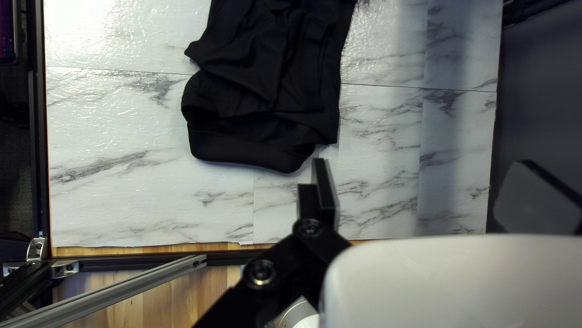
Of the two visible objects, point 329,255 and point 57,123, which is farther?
point 57,123

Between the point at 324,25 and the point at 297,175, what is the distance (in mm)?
247

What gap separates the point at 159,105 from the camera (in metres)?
0.50

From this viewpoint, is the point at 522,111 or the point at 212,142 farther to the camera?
the point at 522,111

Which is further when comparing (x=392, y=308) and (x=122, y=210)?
(x=122, y=210)

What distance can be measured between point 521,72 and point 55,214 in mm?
830

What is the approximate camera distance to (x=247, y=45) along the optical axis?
0.49m

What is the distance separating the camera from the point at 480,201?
62.9cm

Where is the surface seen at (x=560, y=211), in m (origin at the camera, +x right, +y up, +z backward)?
(0.099, -0.017, -0.115)

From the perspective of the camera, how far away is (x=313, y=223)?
4.13 inches

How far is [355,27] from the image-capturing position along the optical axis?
551 mm

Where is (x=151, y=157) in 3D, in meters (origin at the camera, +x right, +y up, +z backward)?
(-0.207, 0.011, -0.500)

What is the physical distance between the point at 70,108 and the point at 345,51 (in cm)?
44.2

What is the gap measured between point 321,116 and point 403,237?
0.916 feet

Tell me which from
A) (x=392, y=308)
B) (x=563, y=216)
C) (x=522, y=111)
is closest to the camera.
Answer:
(x=392, y=308)

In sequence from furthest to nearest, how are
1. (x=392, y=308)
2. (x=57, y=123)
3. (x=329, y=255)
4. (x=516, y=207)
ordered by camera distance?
(x=57, y=123) → (x=516, y=207) → (x=329, y=255) → (x=392, y=308)

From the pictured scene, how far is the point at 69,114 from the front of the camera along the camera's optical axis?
472mm

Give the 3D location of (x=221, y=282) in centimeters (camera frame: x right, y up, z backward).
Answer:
(-10.6, -19.9, -54.3)

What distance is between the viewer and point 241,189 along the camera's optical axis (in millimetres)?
532

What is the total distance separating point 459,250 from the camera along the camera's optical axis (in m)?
0.07

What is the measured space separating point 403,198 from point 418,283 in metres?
0.56

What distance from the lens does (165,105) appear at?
498 mm

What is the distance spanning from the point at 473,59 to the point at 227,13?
0.46 meters
